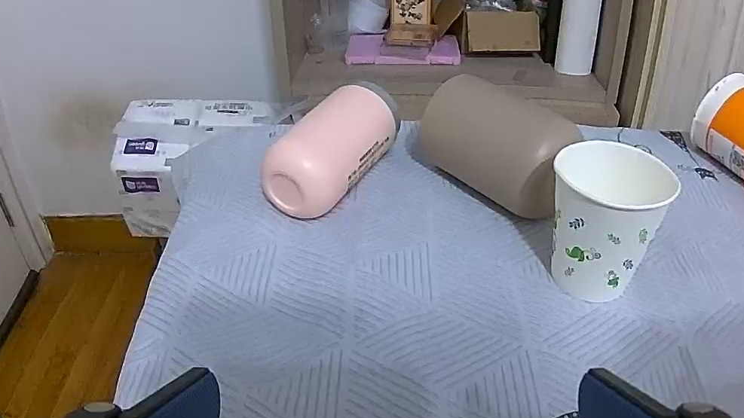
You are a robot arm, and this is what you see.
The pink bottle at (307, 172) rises 6 cm from the tabletop.
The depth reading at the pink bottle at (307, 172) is 36 cm.
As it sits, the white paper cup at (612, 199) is 8 cm tall.
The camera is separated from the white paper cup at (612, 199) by 33 cm.
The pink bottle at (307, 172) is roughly 6 cm across.
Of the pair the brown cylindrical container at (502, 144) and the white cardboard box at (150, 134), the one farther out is the white cardboard box.
